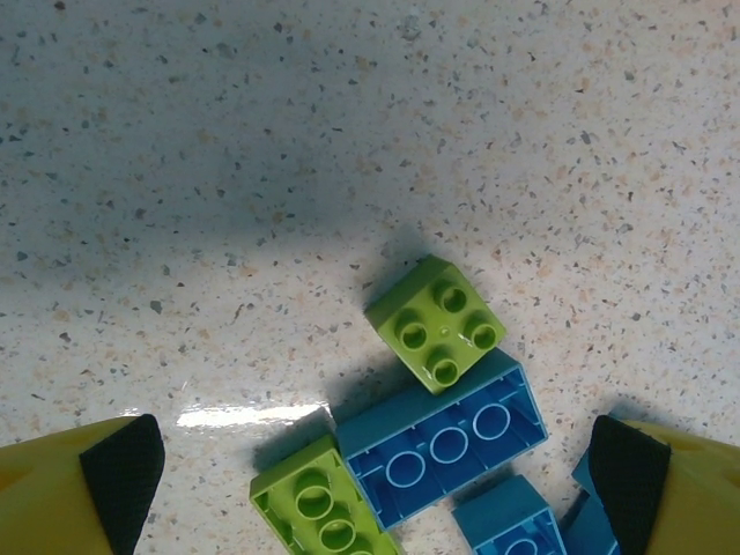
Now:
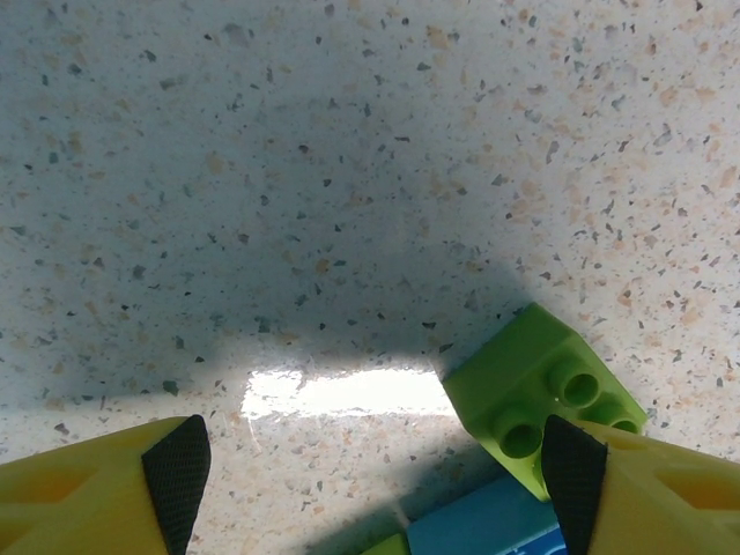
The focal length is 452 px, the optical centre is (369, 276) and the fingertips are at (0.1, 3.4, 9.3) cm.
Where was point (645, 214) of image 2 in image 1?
[507, 194]
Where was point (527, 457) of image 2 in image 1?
[418, 348]
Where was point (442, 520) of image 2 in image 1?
[361, 420]
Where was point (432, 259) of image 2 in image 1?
[357, 217]
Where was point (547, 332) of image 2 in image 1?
[436, 268]
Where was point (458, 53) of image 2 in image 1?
[376, 75]
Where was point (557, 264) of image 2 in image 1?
[447, 226]
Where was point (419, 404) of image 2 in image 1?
[347, 329]
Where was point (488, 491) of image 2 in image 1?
[398, 398]
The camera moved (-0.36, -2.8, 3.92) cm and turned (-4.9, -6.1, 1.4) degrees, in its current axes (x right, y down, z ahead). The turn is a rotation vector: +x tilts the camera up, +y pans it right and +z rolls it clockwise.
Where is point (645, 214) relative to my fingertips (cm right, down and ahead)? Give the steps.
Match in image 1: (507, 194)
Lens distortion: small
Without the rotation = (507, 194) rotated by (4.9, 6.1, -1.4) degrees = (562, 145)
Shift in x = 562 - 645 = -83 px
Pixels from centre = 562 - 369 = 193 px
Depth = (focal length * move right - pixels from centre * move ahead) / shift = (452 * (-0.36) - 193 * 3.92) / (-83) = (-162.72 - 756.56) / (-83) = -919.28 / (-83) = 11.1 cm
Right of the camera = (x - centre x) * depth / focal length = (645 - 369) * 11.1 / 452 = 6.8 cm
Down from the camera = (y - centre y) * depth / focal length = (214 - 276) * 11.1 / 452 = -1.5 cm
From the fingertips = (right, down, depth) - fingertips = (6.8, -1.5, 11.1) - (0.1, 3.4, 9.3) = (6.7, -4.9, 1.8) cm
Between the fingers? no
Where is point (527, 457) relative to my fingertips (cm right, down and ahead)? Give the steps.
Match in image 1: (418, 348)
Lens distortion: small
Without the rotation = (418, 348) rotated by (4.9, 6.1, -1.4) degrees = (468, 308)
Shift in y = 308 - 457 = -149 px
Pixels from centre = 308 - 276 = 32 px
Depth = (focal length * move down - pixels from centre * move ahead) / shift = (452 * (-2.8) - 32 * 3.92) / (-149) = (-1265.6 - 125.44) / (-149) = -1391.04 / (-149) = 9.3 cm
Right of the camera = (x - centre x) * depth / focal length = (527 - 369) * 9.3 / 452 = 3.3 cm
Down from the camera = (y - centre y) * depth / focal length = (457 - 276) * 9.3 / 452 = 3.7 cm
From the fingertips = (right, down, depth) - fingertips = (3.3, 3.7, 9.3) - (0.1, 3.4, 9.3) = (3.2, 0.3, 0.0) cm
Between the fingers? maybe
